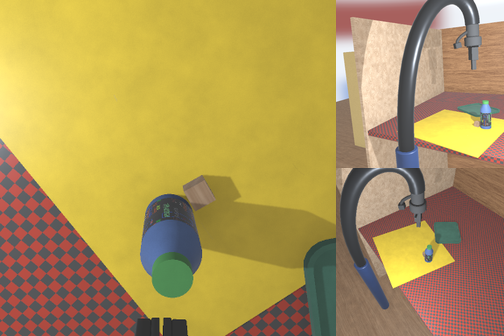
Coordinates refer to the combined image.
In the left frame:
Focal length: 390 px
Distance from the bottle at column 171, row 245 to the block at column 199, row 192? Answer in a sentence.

The distance separating the block at column 199, row 192 and the bottle at column 171, row 245 is roughly 0.096 m.

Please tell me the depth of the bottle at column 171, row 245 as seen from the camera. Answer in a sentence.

The estimated depth of the bottle at column 171, row 245 from the camera is 0.299 m.

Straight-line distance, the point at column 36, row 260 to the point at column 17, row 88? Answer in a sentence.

The point at column 36, row 260 and the point at column 17, row 88 are 0.183 m apart.

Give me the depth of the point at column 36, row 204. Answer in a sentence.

The depth at the point at column 36, row 204 is 0.411 m.

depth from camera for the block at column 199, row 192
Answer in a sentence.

The block at column 199, row 192 lies at roughly 0.385 m from the camera.

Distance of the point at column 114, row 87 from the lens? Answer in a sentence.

The depth of the point at column 114, row 87 is 0.385 m.

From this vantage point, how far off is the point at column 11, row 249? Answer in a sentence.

The distance between the lens and the point at column 11, row 249 is 0.421 m.

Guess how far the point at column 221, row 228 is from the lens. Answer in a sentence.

From the lens, the point at column 221, row 228 is about 0.417 m away.

